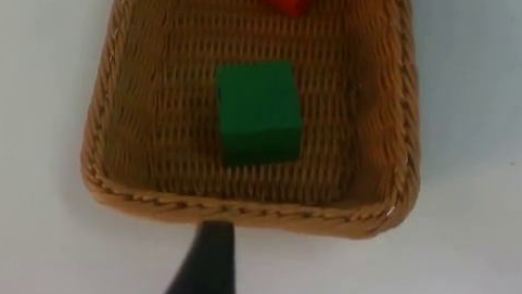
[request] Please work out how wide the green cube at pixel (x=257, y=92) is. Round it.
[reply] Around 5 centimeters, I'd say.
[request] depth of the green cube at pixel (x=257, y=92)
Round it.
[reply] Maybe 41 centimeters.
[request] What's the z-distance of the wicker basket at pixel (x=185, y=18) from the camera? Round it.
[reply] Approximately 50 centimeters.
